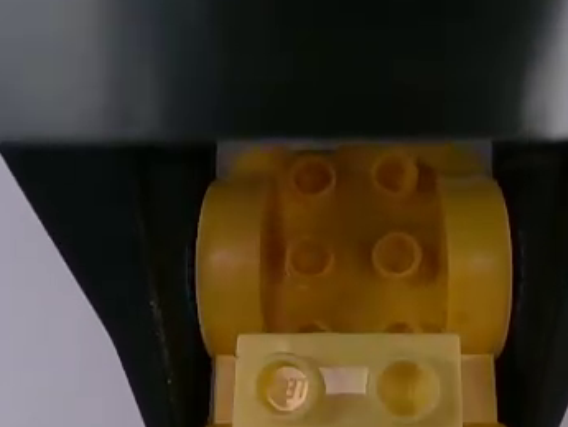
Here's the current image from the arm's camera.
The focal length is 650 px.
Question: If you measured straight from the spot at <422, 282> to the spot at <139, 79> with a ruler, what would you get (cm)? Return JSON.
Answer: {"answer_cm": 6.3}

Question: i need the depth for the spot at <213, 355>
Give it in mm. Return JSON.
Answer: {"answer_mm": 105}

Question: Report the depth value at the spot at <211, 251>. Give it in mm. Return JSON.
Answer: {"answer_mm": 97}

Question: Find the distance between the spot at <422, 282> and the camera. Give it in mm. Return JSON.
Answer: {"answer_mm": 97}

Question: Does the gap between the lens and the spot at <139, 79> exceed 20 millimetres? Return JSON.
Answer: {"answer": true}

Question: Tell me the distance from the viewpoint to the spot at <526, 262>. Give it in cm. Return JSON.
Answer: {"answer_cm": 9.8}

